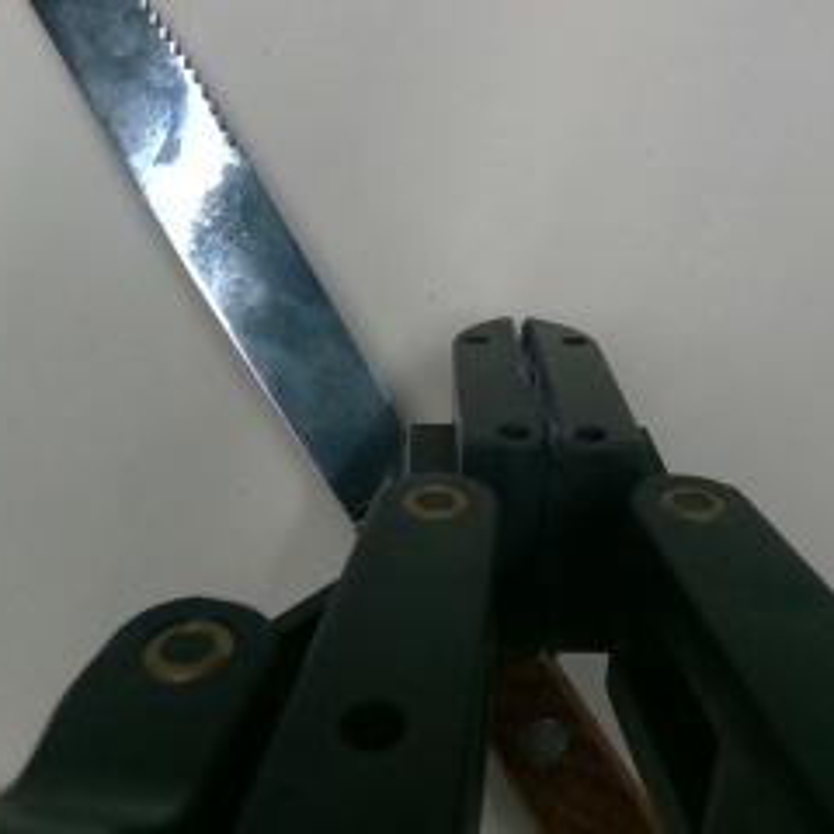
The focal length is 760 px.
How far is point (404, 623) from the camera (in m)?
0.059
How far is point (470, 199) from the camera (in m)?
0.110
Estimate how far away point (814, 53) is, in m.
0.115
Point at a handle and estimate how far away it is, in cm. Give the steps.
Location: (564, 759)
Endpoints: (513, 787), (600, 731)
Size in pixels = √((600 - 513)² + (787 - 731)²) = 103 px
Actual size ≈ 1.3 cm
Distance from the camera = focal length · actual size / size in pixels = 760 · 1.3 / 103 = 9.6 cm
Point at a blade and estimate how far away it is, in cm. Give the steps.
Location: (231, 224)
Endpoints: (184, 267), (277, 212)
Size in pixels = √((277 - 184)² + (267 - 212)²) = 108 px
Actual size ≈ 1.5 cm
Distance from the camera = focal length · actual size / size in pixels = 760 · 1.5 / 108 = 10.6 cm
